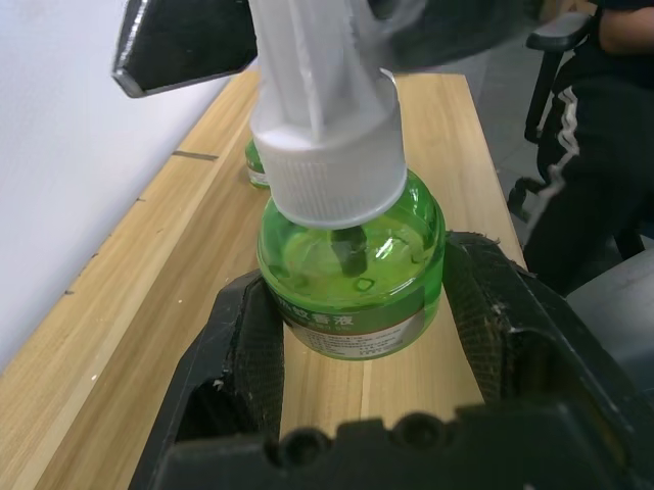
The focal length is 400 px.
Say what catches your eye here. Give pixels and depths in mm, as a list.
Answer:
- green liquid bottle (352, 266): 77 mm

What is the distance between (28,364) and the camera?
19.2cm

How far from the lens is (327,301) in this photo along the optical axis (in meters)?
0.079

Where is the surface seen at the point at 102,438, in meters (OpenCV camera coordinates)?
(-0.098, 0.084, 0.172)

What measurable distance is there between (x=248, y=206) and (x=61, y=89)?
0.437ft

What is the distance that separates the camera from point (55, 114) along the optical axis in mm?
232

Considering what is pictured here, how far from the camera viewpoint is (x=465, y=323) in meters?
0.083

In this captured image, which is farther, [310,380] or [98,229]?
[98,229]

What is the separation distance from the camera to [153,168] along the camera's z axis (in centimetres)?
34.1

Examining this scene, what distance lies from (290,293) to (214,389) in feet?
0.081

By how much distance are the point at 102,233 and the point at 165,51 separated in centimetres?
26.0

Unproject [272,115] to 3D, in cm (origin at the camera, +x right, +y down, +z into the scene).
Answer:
(-0.8, -1.9, 6.1)

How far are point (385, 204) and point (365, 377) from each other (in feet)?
0.484

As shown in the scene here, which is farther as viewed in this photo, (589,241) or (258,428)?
(589,241)

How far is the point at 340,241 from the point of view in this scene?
7.6cm

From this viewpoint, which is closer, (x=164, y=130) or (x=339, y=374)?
(x=339, y=374)

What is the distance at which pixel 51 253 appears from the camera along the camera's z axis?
0.243 metres

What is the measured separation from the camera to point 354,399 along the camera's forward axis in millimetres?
188
